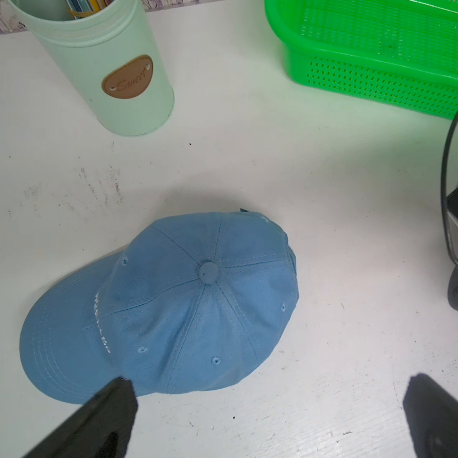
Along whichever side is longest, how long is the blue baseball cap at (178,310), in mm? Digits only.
274
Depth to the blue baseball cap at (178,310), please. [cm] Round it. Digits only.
22
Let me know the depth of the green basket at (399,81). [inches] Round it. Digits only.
14
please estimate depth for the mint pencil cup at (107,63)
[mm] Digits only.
273
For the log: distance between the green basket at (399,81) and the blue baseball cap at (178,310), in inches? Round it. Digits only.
14
